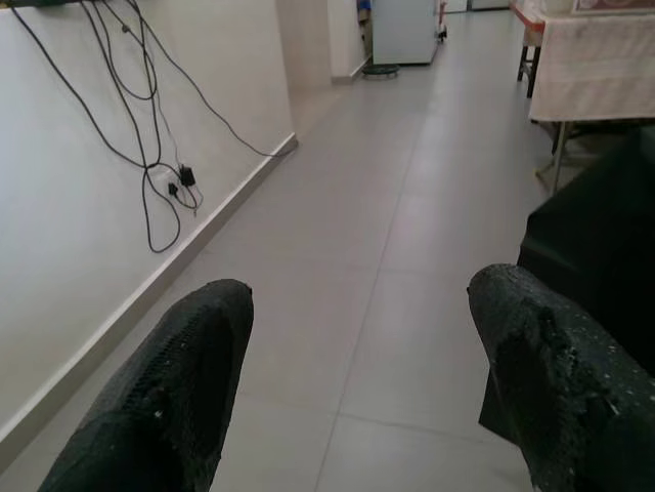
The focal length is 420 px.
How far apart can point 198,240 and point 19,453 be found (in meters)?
0.753

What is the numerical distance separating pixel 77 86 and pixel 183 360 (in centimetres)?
110.9

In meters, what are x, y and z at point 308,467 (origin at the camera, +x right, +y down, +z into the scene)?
(-0.041, 0.459, 0.856)

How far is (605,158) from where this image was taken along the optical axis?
41.4 centimetres

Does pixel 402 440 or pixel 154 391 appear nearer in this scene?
pixel 154 391

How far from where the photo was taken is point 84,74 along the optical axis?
0.962 meters

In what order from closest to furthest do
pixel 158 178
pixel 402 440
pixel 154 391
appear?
pixel 154 391 → pixel 402 440 → pixel 158 178

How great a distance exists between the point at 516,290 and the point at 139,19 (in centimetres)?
130.5

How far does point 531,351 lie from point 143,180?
1.273m

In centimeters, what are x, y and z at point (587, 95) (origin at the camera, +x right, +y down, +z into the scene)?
(62.8, -36.2, 99.8)

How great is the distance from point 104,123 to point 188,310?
3.749 feet

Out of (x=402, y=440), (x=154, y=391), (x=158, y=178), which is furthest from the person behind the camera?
(x=158, y=178)

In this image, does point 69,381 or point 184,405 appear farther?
point 69,381

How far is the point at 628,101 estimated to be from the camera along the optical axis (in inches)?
38.71

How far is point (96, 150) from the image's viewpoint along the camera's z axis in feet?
3.361

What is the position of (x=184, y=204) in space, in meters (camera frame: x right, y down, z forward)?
(-0.480, -0.136, 1.381)

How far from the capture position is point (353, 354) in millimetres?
1065

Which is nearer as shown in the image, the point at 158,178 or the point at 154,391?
the point at 154,391

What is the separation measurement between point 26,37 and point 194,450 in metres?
1.062

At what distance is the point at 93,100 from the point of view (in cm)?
99.7

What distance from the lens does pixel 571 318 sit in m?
0.071

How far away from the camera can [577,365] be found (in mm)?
64

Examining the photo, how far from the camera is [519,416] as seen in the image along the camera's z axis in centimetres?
7.7
